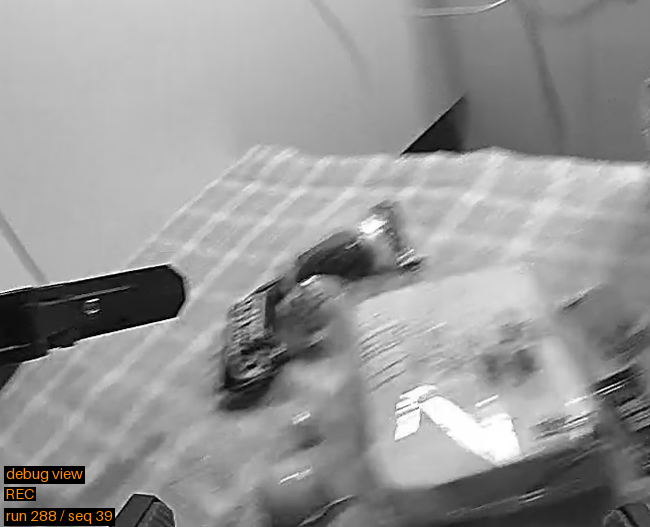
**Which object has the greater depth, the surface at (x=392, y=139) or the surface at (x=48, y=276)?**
Ranking the surface at (x=392, y=139) and the surface at (x=48, y=276) by depth, the farther comes out as the surface at (x=392, y=139).

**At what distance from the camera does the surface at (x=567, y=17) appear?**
The z-distance from the camera to the surface at (x=567, y=17) is 0.668 m.

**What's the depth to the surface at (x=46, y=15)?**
The surface at (x=46, y=15) lies at roughly 0.409 m from the camera.

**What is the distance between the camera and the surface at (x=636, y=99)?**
From the viewpoint of this photo, the surface at (x=636, y=99) is 0.670 m away.

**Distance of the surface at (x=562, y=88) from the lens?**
In this image, the depth of the surface at (x=562, y=88) is roughly 0.733 m.

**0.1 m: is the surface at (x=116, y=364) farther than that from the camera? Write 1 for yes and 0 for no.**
1

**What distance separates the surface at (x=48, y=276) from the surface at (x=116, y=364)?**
The direct distance between the surface at (x=48, y=276) and the surface at (x=116, y=364) works out to 0.128 m.

